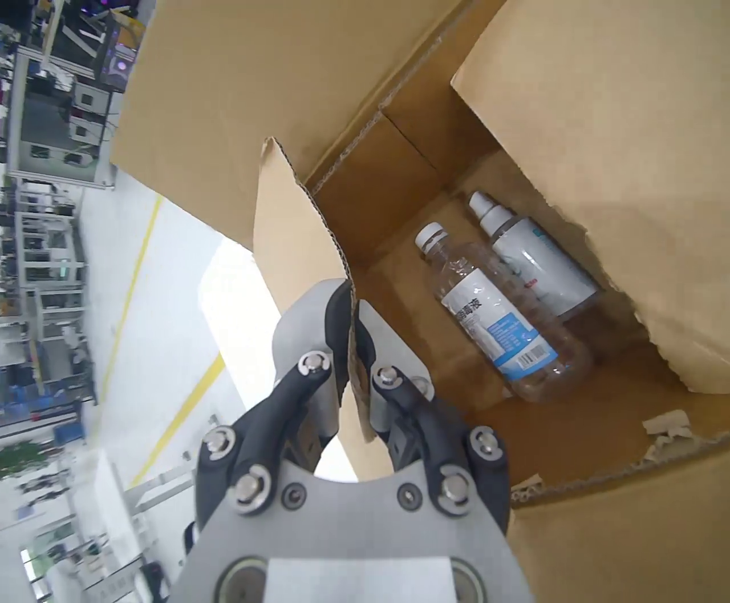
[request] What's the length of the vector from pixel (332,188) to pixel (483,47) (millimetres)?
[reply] ~127 millimetres.
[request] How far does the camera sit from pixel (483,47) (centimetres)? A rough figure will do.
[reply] ~15 centimetres.
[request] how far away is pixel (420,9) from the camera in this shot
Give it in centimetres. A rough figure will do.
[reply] ~13 centimetres.
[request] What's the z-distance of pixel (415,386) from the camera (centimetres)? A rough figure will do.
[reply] ~9 centimetres.
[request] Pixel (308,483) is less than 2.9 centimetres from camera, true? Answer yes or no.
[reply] No.
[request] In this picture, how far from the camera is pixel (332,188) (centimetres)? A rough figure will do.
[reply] ~21 centimetres.
